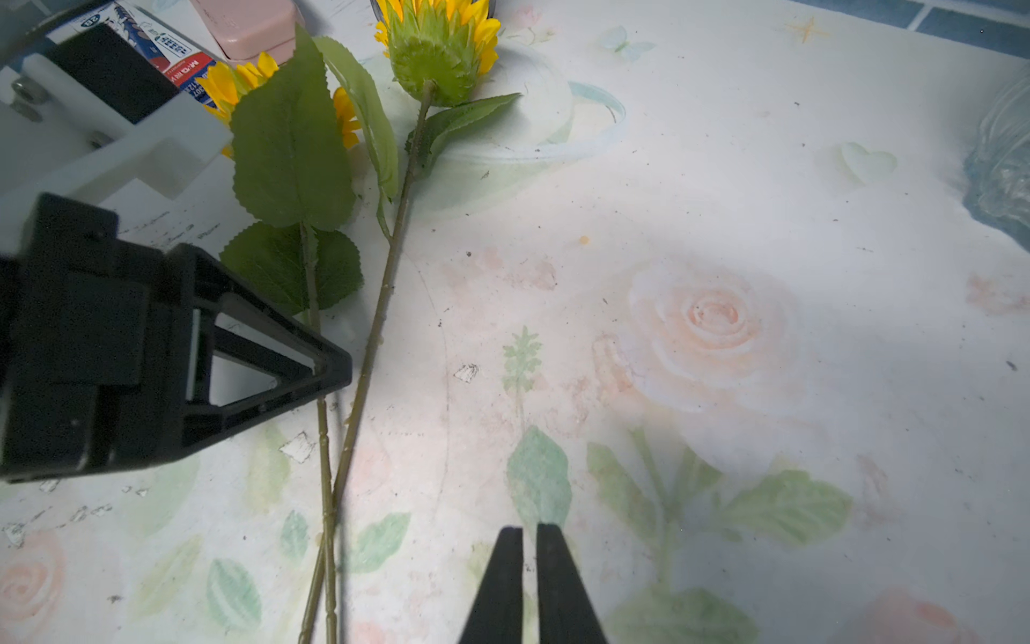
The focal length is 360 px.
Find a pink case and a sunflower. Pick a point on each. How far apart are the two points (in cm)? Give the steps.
Pink case: at (248, 25), depth: about 28.7 cm
Sunflower: at (438, 36), depth: about 23.2 cm
Gap in the image plane: about 17.1 cm
Depth gap = 28.7 - 23.2 = 5.5 cm
Total distance = sqrt(gap in the image plane^2 + depth gap^2) = sqrt(17.1^2 + 5.5^2) = 18.0 cm
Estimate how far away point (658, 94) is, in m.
0.276
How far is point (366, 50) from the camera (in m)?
0.316
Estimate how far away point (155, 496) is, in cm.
18.3
